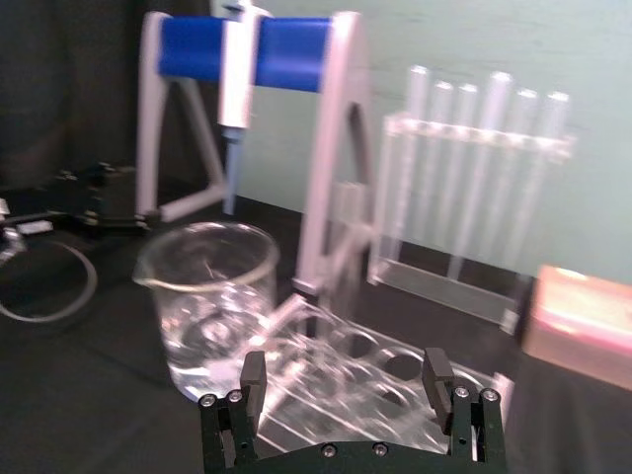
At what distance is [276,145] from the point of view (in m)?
0.970

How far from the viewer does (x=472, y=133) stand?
0.347m

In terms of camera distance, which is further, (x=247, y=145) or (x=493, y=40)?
(x=247, y=145)

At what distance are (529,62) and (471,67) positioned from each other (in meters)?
0.090

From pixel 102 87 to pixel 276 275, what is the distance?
0.589m

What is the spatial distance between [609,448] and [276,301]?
1.005 feet

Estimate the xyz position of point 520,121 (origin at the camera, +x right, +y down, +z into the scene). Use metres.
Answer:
(0.171, -0.096, 0.321)

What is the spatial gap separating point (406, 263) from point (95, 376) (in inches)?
14.06

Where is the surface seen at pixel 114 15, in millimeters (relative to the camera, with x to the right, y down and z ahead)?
(-383, -424, 732)

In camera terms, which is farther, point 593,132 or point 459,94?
point 459,94

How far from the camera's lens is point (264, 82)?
16.26 inches

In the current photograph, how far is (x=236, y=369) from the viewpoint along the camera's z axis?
10.97 inches

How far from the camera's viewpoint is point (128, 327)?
0.380 metres

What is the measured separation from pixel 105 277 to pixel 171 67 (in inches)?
10.67

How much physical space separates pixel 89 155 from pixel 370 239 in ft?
2.071

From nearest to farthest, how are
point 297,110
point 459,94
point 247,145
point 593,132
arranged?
1. point 593,132
2. point 459,94
3. point 297,110
4. point 247,145

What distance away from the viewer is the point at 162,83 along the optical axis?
0.513 m

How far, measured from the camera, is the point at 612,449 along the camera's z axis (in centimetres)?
27.9

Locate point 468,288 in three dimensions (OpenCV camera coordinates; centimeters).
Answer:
(17.1, 5.7, 43.4)

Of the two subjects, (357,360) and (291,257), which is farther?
(291,257)

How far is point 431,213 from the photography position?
0.837m

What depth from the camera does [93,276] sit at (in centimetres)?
45.4

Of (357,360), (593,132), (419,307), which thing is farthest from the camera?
(593,132)
